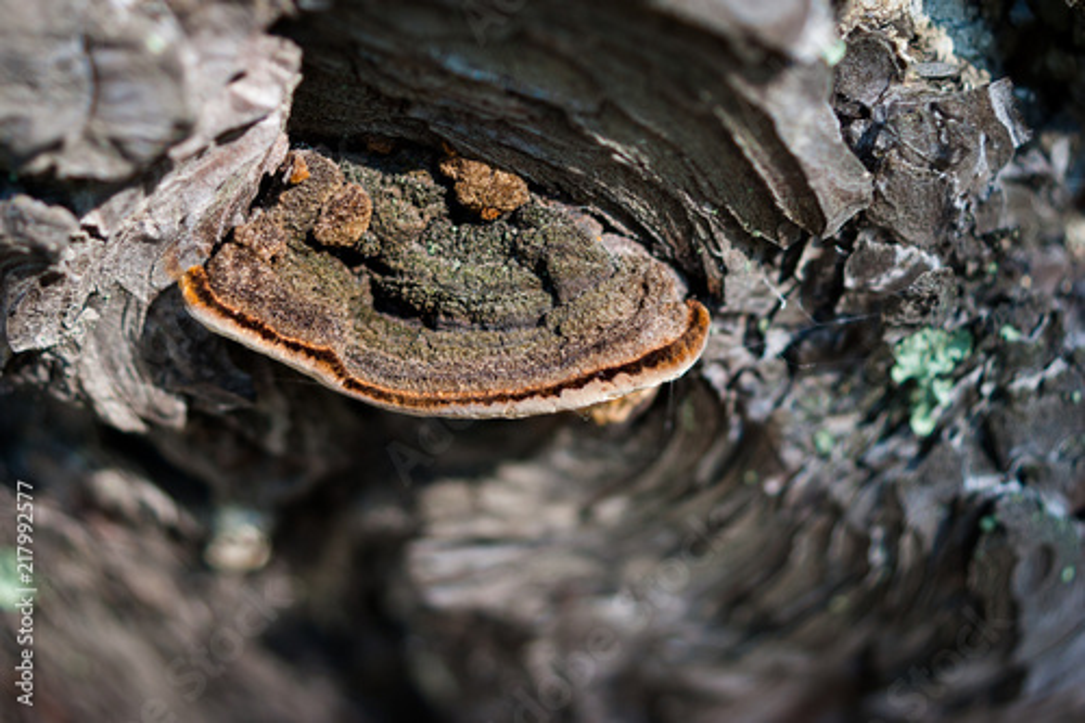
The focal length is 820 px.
[INFO] measured depth of the shelf fungus cap at 450,309: 10.4 cm
[INFO] distance from camera to the pale green lichen at 929,372: 13.0 cm
[INFO] deeper object, the spot at pixel 504,354 vs the spot at pixel 997,430: the spot at pixel 997,430
